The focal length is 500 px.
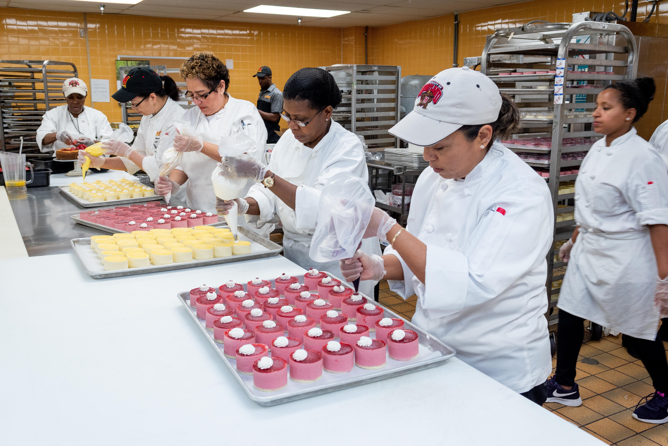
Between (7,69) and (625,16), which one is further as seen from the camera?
(7,69)

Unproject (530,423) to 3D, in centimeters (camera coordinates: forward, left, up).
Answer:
(103, -41, -41)

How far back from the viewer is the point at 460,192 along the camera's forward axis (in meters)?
1.46

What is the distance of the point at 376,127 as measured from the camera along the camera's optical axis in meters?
6.41

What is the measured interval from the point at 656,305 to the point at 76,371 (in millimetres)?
2542

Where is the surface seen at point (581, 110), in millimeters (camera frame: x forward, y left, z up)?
(3523, -1749, 793)

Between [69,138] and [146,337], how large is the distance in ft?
12.3

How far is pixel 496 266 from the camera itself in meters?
1.25

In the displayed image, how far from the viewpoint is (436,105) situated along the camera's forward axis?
130cm

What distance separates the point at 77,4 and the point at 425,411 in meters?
7.15

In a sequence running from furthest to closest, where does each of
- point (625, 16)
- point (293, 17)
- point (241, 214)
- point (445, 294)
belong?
point (293, 17) → point (625, 16) → point (241, 214) → point (445, 294)

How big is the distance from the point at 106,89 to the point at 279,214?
6.11 meters

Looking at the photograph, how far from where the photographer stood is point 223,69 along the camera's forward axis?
291cm

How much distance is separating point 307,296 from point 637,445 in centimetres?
190

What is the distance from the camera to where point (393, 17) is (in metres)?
7.56

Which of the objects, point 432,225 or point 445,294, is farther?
point 432,225

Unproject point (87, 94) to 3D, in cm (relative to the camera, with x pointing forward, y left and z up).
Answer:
(636, 315, 164)

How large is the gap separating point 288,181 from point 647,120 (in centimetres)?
359

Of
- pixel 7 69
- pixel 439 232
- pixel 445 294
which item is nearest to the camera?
pixel 445 294

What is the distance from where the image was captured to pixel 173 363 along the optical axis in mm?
1293

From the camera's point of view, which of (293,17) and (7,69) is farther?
(293,17)

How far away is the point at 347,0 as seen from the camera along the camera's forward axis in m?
6.12

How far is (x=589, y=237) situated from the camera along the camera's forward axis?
8.98ft
